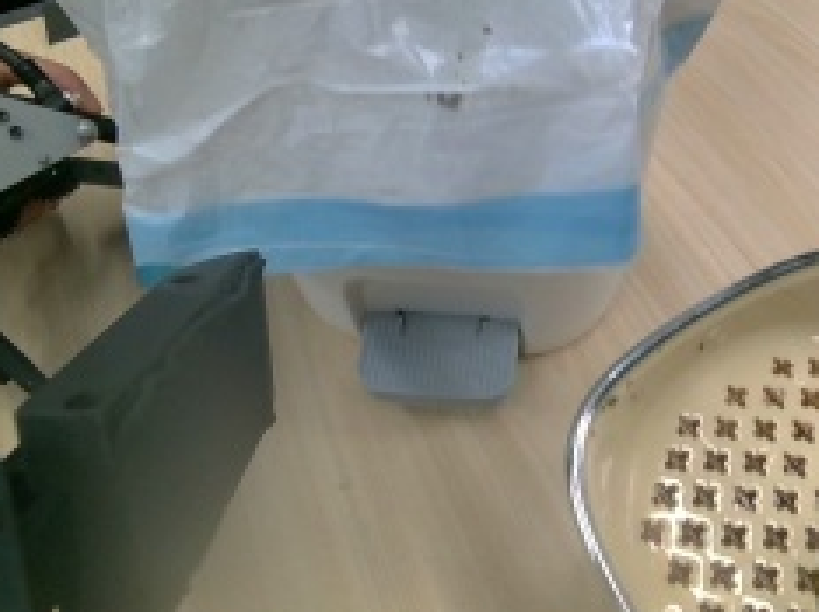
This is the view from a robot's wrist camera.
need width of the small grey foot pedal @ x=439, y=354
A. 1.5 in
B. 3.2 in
A.

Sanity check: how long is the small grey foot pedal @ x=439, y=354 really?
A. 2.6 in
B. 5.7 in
A.

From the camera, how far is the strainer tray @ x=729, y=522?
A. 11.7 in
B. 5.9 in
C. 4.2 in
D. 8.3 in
D.

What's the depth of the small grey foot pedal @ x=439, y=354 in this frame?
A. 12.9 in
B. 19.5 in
A.

